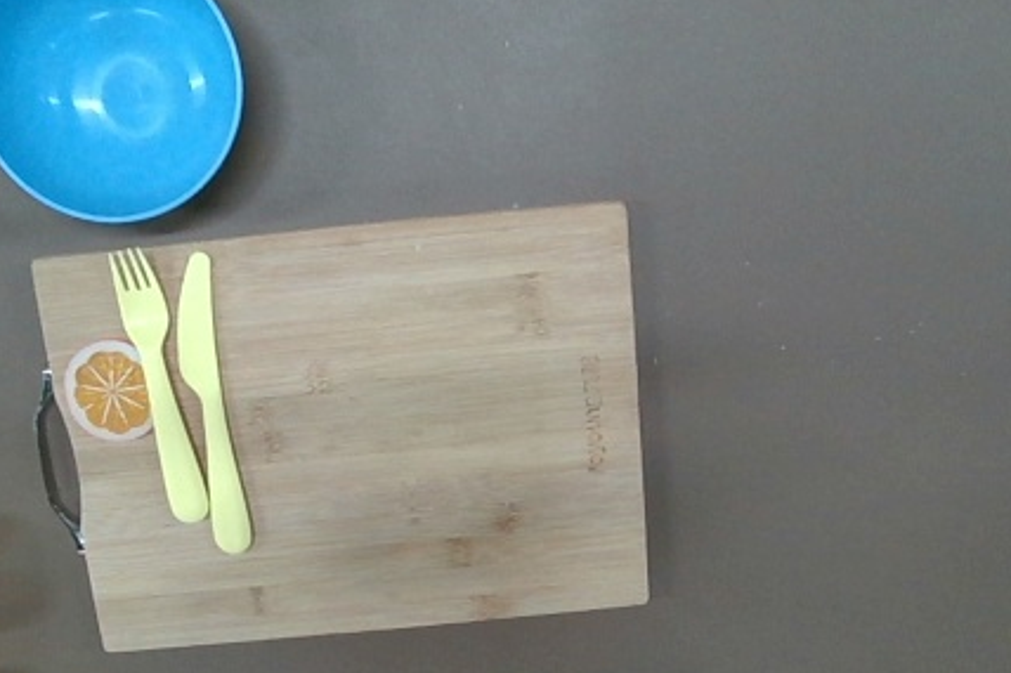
Is a small cleared corner of the counter enough for the orange seen at 105,376 if it's enough for the blue bowl seen at 105,81? Yes.
Would it be a mistake to say the orange seen at 105,376 is smaller than the blue bowl seen at 105,81? No.
